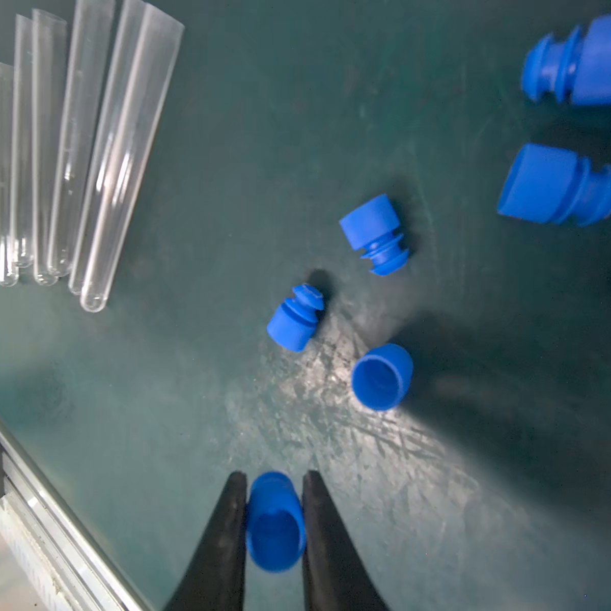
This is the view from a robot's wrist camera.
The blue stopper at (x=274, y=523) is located 0.013 m from the end effector's fingertips.
